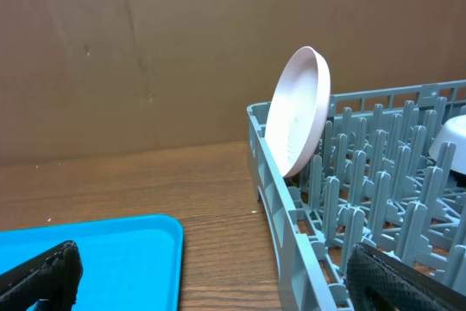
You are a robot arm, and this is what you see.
Operator: How big a vertical shift, in the end effector's frame, aims the gripper at the teal tray at pixel (x=125, y=263) in m?
Robot: down 0.189 m
Operator: What is the forward (approach-axis) distance from the jaw tips to the rack at pixel (x=286, y=207) in m?
Robot: 0.125 m
Operator: Ignoring left-right and up-down, how far ahead of the fingers along the gripper's axis is the teal tray at pixel (x=125, y=263) in m?
Robot: 0.179 m
